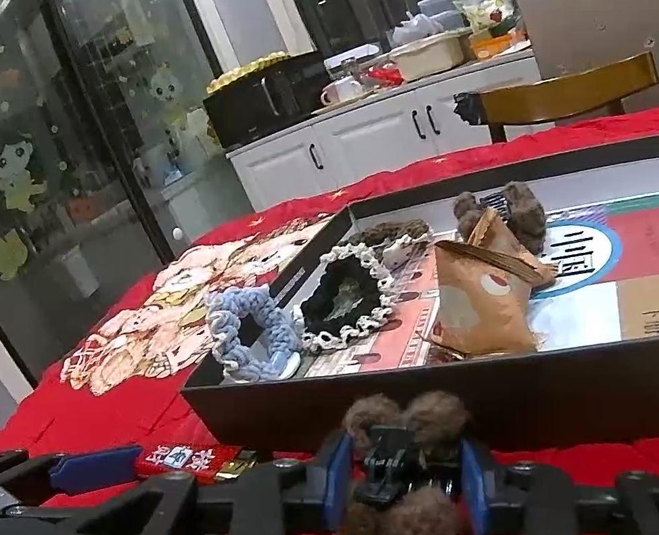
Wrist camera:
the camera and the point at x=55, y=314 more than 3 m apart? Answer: nope
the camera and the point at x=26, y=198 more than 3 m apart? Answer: nope
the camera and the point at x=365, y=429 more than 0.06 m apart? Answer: yep
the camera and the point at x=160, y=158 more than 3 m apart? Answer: nope
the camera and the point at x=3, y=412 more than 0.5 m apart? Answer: yep
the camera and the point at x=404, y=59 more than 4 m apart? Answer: nope
